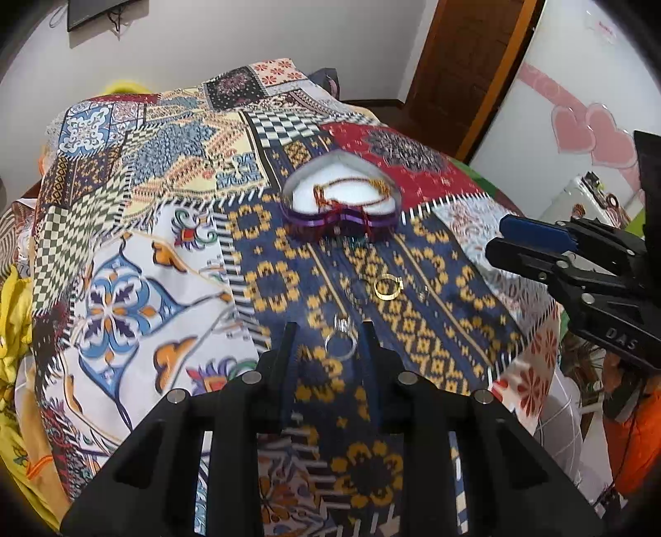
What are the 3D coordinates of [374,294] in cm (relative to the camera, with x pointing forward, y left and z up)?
(18.5, -3.2, -2.1)

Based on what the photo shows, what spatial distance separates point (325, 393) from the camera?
13.3 centimetres

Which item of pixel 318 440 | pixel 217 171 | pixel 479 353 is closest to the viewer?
pixel 318 440

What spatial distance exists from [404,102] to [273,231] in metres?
2.250

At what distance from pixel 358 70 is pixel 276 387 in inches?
78.62

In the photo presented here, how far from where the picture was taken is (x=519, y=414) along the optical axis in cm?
12.3

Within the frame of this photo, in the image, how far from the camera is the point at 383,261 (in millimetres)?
203

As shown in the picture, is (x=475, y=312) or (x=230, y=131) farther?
(x=230, y=131)

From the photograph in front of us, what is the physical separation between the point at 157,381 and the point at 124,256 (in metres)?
0.110

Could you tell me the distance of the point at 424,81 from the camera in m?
1.524

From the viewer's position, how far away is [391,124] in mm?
1680

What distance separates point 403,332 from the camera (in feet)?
0.549

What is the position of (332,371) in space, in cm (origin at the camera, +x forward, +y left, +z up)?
(14.8, -0.1, -6.5)

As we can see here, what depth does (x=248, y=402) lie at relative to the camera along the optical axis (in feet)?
0.217

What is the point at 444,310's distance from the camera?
17.9cm

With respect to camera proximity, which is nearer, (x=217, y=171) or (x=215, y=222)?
(x=215, y=222)

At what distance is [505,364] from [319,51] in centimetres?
173.9

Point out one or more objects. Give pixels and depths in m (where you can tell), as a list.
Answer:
- bedspread [136,256]: 0.157 m
- silver ring [340,344]
- heart-shaped purple box [343,198]
- gold ring [388,286]
